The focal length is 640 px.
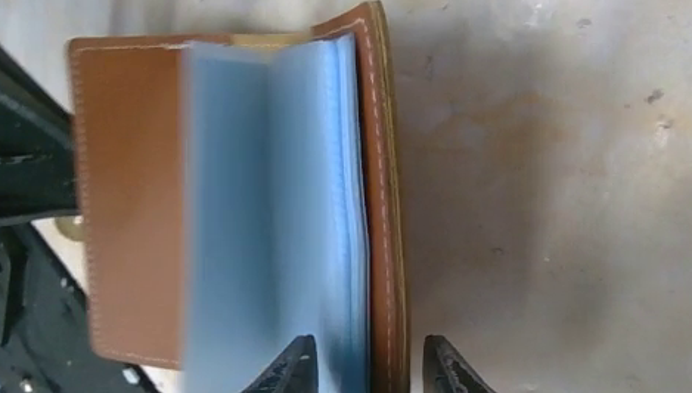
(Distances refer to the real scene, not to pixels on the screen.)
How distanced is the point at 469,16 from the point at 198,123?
0.079 m

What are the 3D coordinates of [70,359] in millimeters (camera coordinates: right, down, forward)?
(-135, 81, 316)

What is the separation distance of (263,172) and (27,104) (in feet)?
0.291

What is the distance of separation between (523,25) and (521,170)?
0.031 m

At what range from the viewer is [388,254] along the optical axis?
0.127 m

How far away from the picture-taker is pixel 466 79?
0.496 ft

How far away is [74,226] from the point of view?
29.7cm

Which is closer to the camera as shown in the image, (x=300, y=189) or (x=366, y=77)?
(x=366, y=77)

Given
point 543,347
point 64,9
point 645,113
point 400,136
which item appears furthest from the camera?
point 64,9

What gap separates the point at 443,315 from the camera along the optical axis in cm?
16.3

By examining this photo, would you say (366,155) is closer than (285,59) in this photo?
Yes

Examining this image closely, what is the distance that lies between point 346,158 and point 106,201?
0.104m

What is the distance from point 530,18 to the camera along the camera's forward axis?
139 millimetres

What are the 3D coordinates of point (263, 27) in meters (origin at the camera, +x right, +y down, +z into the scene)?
(-0.024, -0.050, 0.197)

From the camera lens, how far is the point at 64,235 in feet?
1.009

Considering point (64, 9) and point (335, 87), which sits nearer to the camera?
point (335, 87)

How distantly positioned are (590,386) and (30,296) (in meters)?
0.299

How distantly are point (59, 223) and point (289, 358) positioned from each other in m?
0.221

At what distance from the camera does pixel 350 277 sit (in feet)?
0.434

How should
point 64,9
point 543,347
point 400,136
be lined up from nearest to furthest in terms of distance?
point 543,347 < point 400,136 < point 64,9

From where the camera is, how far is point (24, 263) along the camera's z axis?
33.6 centimetres

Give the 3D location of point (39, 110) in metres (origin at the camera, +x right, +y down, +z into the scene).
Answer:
(-0.099, -0.028, 0.217)

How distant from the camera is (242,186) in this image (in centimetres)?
18.0
